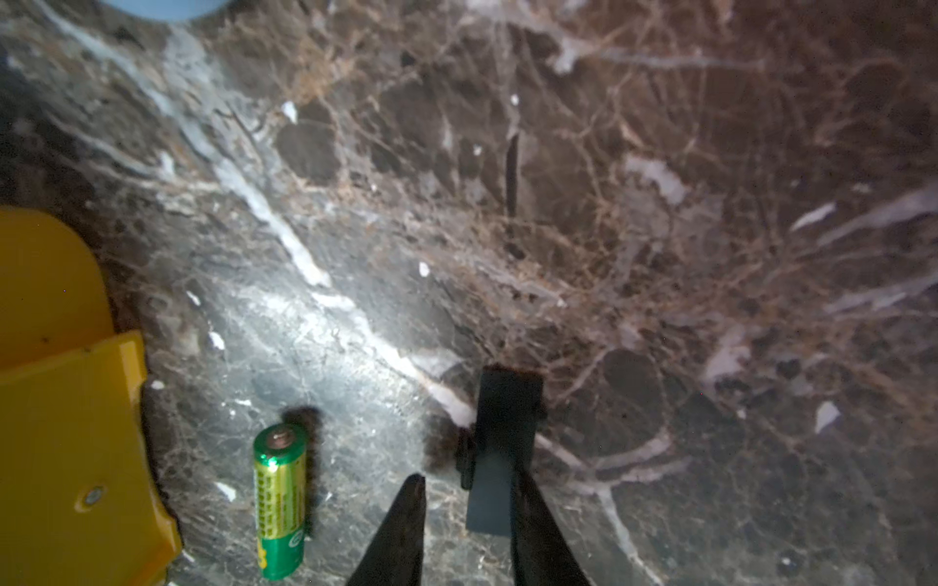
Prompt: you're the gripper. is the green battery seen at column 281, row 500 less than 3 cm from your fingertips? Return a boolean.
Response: False

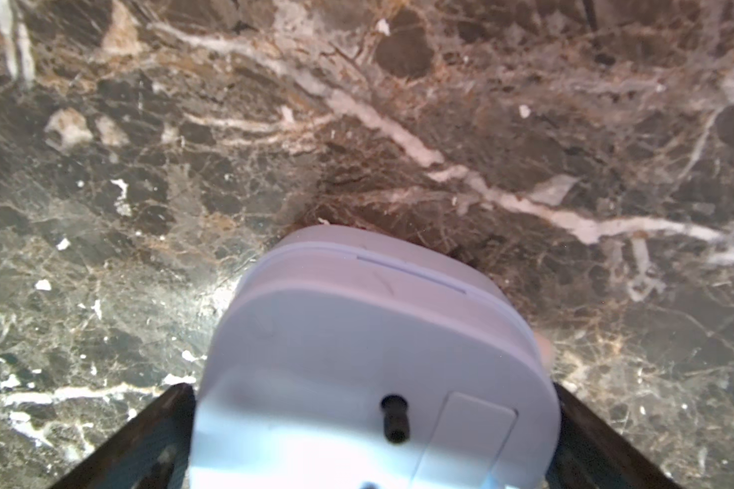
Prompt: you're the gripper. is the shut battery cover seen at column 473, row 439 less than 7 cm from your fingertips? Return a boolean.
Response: True

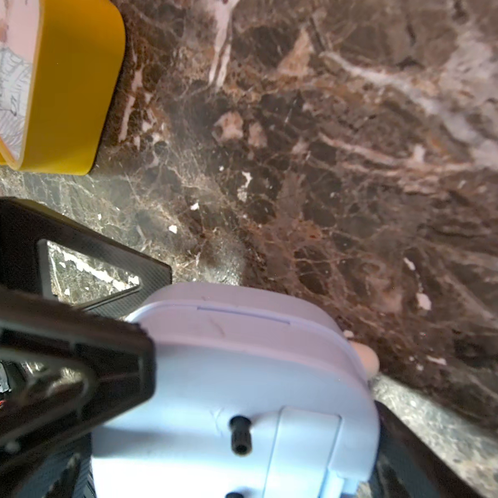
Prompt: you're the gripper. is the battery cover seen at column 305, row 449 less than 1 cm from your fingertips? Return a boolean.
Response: False

